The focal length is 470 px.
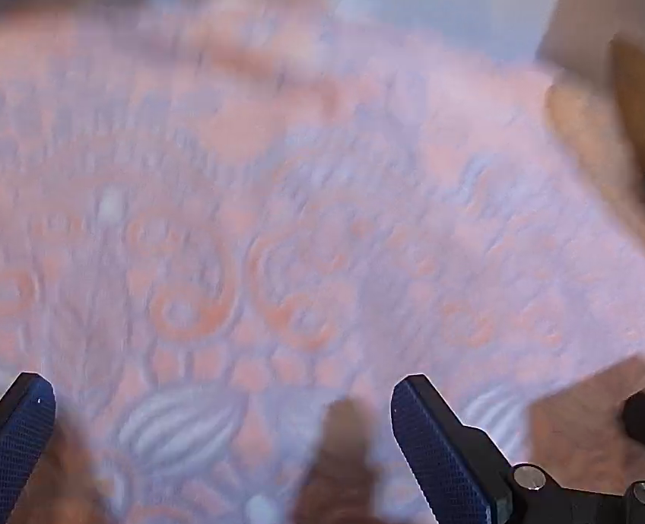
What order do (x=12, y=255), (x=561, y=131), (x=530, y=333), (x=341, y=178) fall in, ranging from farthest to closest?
(x=561, y=131) > (x=341, y=178) > (x=530, y=333) > (x=12, y=255)

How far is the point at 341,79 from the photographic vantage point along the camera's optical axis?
24.0cm

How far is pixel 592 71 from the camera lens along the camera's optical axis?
426 millimetres

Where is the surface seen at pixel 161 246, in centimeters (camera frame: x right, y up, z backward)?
(-5.4, 0.5, -15.2)

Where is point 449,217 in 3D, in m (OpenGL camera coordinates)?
(0.057, 0.019, -0.201)

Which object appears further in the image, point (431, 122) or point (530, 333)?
point (431, 122)

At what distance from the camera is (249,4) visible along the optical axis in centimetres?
29.8

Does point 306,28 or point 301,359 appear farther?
point 306,28

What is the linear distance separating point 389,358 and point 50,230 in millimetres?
123

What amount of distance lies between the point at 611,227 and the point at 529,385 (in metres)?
0.144

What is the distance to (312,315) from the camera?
149mm

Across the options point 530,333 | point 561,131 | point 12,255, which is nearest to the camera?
point 12,255

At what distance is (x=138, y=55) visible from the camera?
234 mm

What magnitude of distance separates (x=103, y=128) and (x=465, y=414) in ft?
0.617

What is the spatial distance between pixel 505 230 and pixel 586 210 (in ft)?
0.262

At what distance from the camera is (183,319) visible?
13.5 cm

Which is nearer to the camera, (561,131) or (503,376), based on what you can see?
(503,376)

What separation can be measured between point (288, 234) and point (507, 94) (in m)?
0.236

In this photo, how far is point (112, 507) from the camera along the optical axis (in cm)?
9.4

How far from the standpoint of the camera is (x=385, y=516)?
4.36 inches

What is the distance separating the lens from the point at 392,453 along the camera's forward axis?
0.123 meters

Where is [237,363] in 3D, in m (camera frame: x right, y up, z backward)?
(-0.024, -0.029, -0.131)

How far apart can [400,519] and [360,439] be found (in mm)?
26
